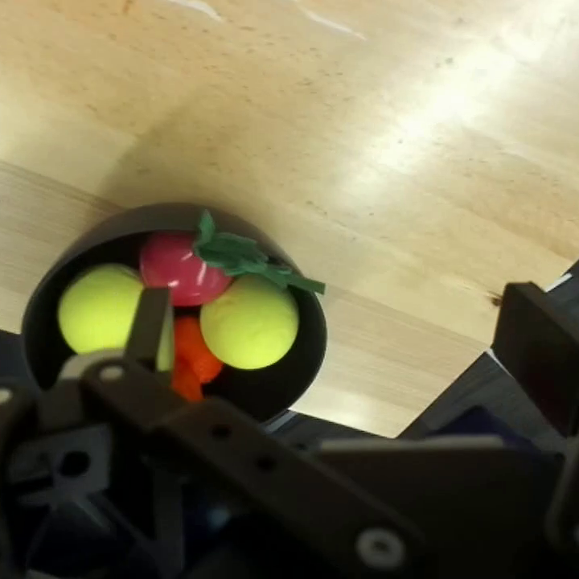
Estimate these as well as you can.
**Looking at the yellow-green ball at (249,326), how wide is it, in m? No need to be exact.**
0.06 m

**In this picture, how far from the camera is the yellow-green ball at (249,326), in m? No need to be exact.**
0.36 m

